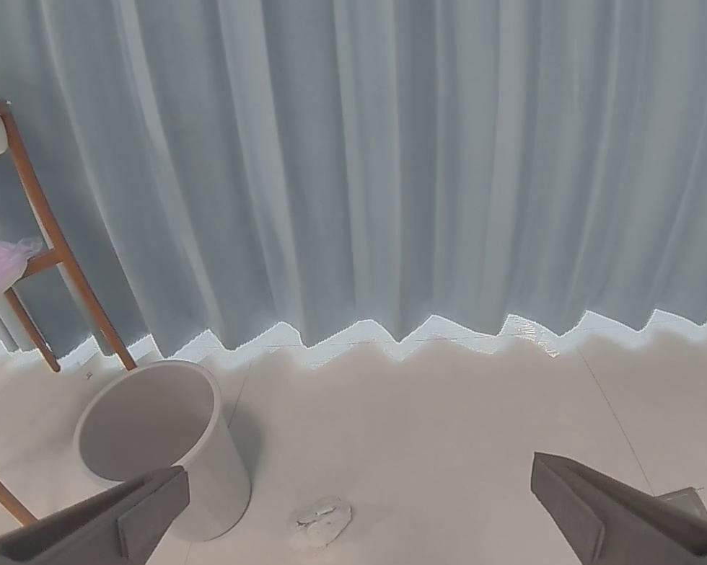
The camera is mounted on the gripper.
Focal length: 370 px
Estimate the distance from the camera to the spot at pixel (249, 109).

24.5 in

Work out how far the spot at pixel (633, 450) is from the camera's viewpoint.

21.6 in

Quick sanity check: the spot at pixel (287, 158) more than 20 in out from the camera? (yes/no)

yes

How far does the camera sit from the spot at pixel (285, 452)?

25.2 in

